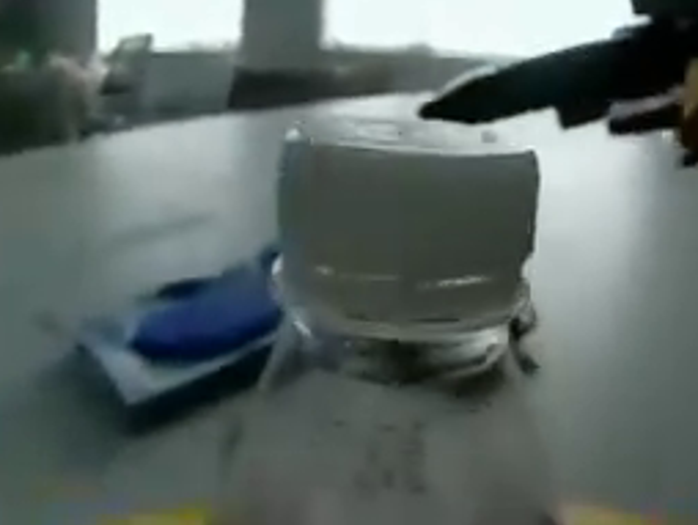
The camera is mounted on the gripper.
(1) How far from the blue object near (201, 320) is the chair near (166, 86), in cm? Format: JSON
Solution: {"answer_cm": 259.0}
